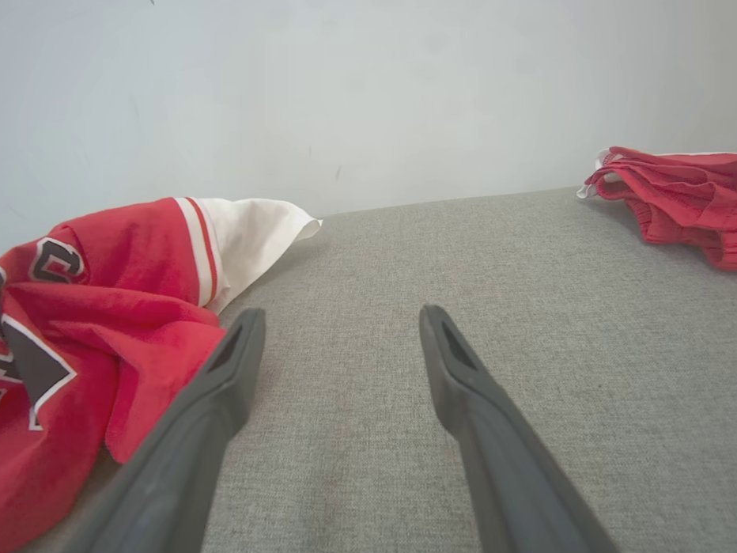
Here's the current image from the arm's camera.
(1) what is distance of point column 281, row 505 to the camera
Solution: The camera is 152 mm from point column 281, row 505.
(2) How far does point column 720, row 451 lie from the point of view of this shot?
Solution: Around 147 mm.
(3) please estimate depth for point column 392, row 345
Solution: Maybe 218 mm.
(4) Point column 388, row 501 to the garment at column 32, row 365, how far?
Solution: That's roughly 162 mm.
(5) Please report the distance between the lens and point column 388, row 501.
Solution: Estimated at 148 mm.
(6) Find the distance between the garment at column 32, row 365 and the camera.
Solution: The camera is 156 mm from the garment at column 32, row 365.
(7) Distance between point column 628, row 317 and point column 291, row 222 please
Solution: I'd say 231 mm.
